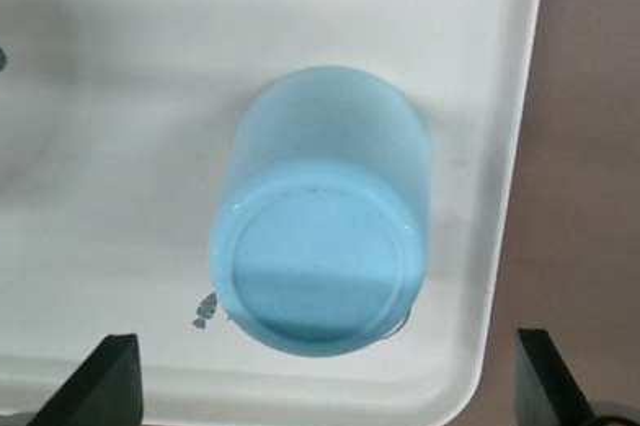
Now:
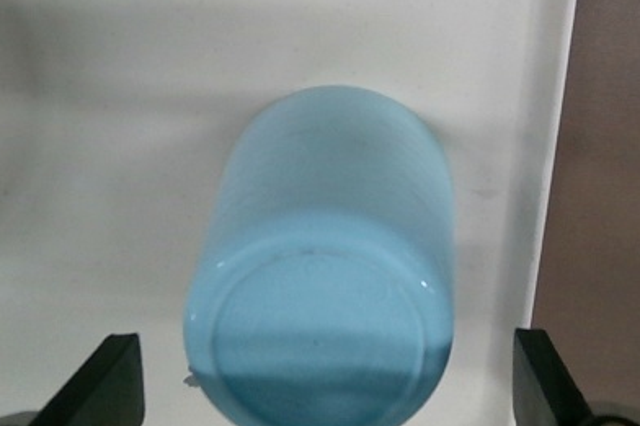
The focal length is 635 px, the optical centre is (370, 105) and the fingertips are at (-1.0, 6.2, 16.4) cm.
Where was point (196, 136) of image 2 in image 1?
[211, 107]
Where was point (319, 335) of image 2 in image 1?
[319, 259]
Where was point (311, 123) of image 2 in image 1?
[312, 93]
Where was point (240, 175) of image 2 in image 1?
[253, 136]
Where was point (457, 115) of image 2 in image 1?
[437, 93]
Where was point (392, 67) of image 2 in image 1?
[381, 51]
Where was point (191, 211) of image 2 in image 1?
[205, 172]
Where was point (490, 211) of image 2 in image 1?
[463, 178]
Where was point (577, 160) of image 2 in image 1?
[539, 137]
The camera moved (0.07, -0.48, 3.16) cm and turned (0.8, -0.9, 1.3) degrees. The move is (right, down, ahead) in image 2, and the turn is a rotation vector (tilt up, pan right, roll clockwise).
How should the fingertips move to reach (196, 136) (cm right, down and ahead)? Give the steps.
Same point in image 1: (211, 107)
Lens distortion: small
Corrected for the turn = (211, 107) rotated by (-0.8, 0.9, -1.3) degrees = (222, 119)
Disparity in x = 222 − 196 = 26 px
Pixels from centre = 222 − 370 = -148 px
Depth = (focal length × move right − pixels from centre × move ahead) ÷ disparity = (635 × 0.07 − (-148) × 3.16) ÷ 26 = (44.45 − (-467.68)) ÷ 26 = 512.13 ÷ 26 = 19.7 cm
Right of the camera = (x − centre x) × depth ÷ focal length = (196 − 370) × 19.7 ÷ 635 = -5.4 cm
Down from the camera = (y − centre y) × depth ÷ focal length = (136 − 105) × 19.7 ÷ 635 = 1.0 cm
Offset = (right, down, depth) − fingertips = (-5.4, 1.0, 19.7) − (-1.0, 6.2, 16.4) = (-4.4, -5.2, 3.3) cm
Between the fingers? no
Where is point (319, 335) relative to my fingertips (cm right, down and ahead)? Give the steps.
Same point in image 1: (319, 259)
Lens distortion: small
Corrected for the turn = (319, 259) rotated by (-0.8, 0.9, -1.3) degrees = (332, 269)
Disparity in y = 269 − 335 = -66 px
Pixels from centre = 269 − 105 = 164 px
Depth = (focal length × move down − pixels from centre × move ahead) ÷ disparity = (635 × (-0.48) − 164 × 3.16) ÷ (-66) = (-304.8 − 518.24) ÷ (-66) = -823.04 ÷ (-66) = 12.5 cm
Right of the camera = (x − centre x) × depth ÷ focal length = (319 − 370) × 12.5 ÷ 635 = -1.0 cm
Down from the camera = (y − centre y) × depth ÷ focal length = (335 − 105) × 12.5 ÷ 635 = 4.5 cm
Offset = (right, down, depth) − fingertips = (-1.0, 4.5, 12.5) − (-1.0, 6.2, 16.4) = (0.0, -1.7, -3.9) cm
Between the fingers? no
